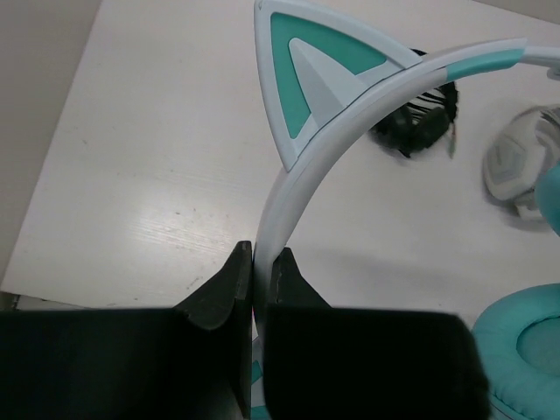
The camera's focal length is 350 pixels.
Depth estimate for the pale headband located at [297, 188], please.
Options: 114 mm | 75 mm
114 mm
From where the camera is, is the cat ear located at [319, 66] the more distant one compared to the spot at pixel [374, 225]?
Options: No | Yes
No
Estimate how far from the lens the spot at pixel [185, 164] is.
Options: 920 mm | 1555 mm | 545 mm
545 mm
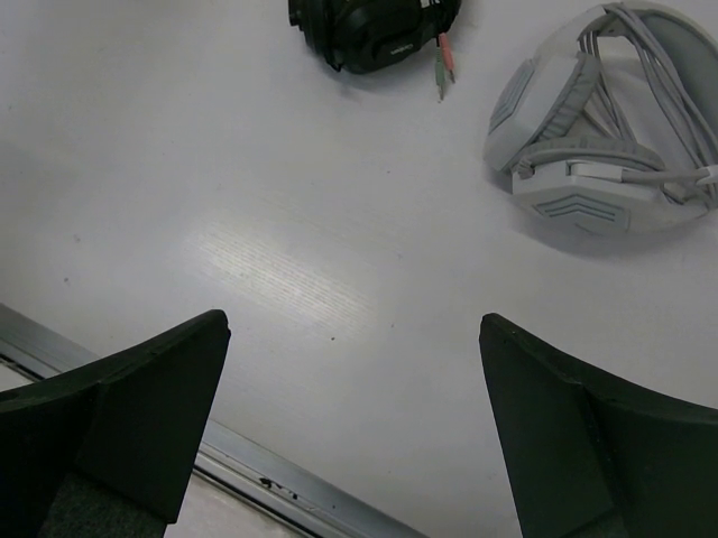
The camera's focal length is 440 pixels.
Depth estimate for the grey round headset located at [606, 123], please.
Options: 186 mm | 402 mm
402 mm
Estimate how far from the lens the metal rail located at [282, 482] is.
Options: 125 mm | 74 mm | 211 mm | 356 mm
356 mm
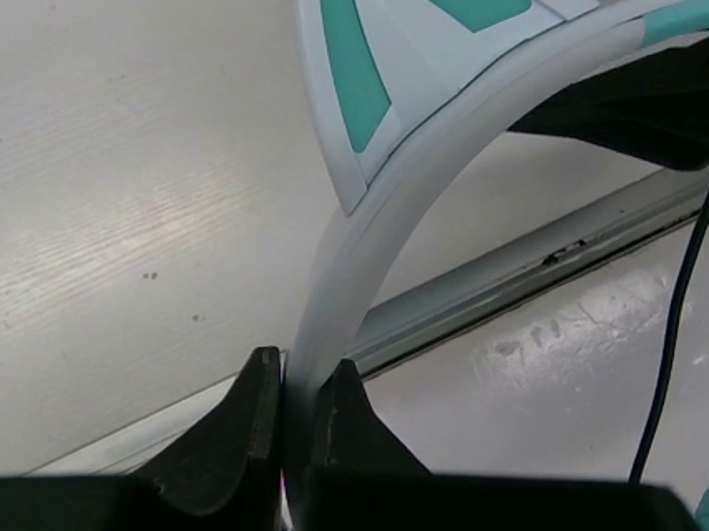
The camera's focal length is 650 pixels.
Depth estimate for the headband located at [351, 254], please.
Options: 67 mm | 24 mm | 40 mm | 114 mm
114 mm
Estimate how far from the lens the spot at pixel [615, 219] is.
Options: 902 mm | 476 mm
476 mm
